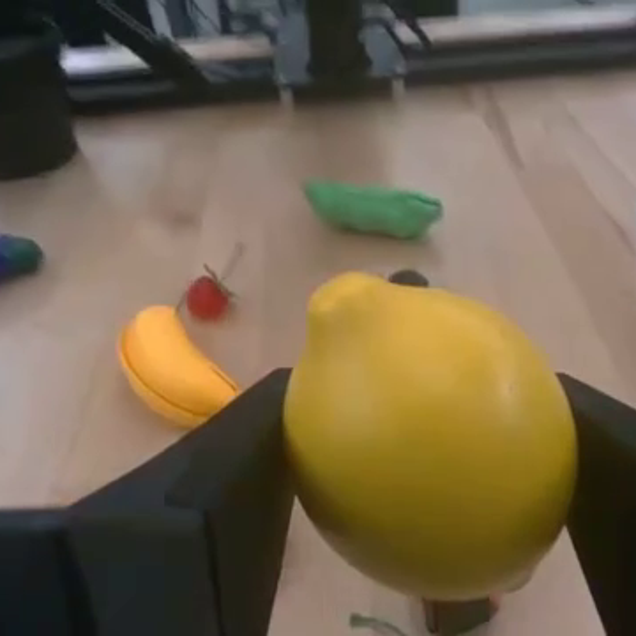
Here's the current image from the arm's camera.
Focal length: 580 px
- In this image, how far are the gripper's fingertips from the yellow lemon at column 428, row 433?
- The gap between the jaw tips and the yellow lemon at column 428, row 433 is about 3.5cm.
